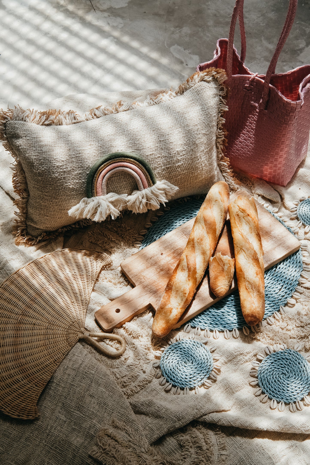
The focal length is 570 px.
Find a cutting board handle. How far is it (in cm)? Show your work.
Pixel: (126, 307)
Endpoints: (98, 323), (157, 290)
Size in the image = sqrt((157 - 98)**2 + (323 - 290)**2) = 68 px
Actual size ~ 14.2 cm
Distance from the camera = focal length * actual size / size in the image = 570 * 14.2 / 68 = 119.0 cm
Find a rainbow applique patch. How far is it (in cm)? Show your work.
Pixel: (121, 201)
Endpoints: (68, 210), (175, 186)
Size in the image = sqrt((175 - 68)**2 + (210 - 186)**2) = 110 px
Actual size ~ 23.8 cm
Distance from the camera = focal length * actual size / size in the image = 570 * 23.8 / 110 = 123.3 cm
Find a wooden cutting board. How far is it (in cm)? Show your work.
Pixel: (166, 261)
Endpoints: (95, 314), (286, 228)
Size in the image = sqrt((286 - 95)**2 + (314 - 228)**2) = 209 px
Actual size ~ 45.7 cm
Distance from the camera = focal length * actual size / size in the image = 570 * 45.7 / 209 = 124.6 cm
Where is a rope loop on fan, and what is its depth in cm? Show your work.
Pixel: (103, 347)
Endpoints: (79, 334), (124, 350)
Size in the image = sqrt((124 - 79)**2 + (350 - 334)**2) = 48 px
Actual size ~ 9.9 cm
Distance from the camera = focal length * actual size / size in the image = 570 * 9.9 / 48 = 117.6 cm
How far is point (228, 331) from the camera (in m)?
1.205
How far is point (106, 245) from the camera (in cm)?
131.1
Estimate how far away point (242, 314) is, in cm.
120.9
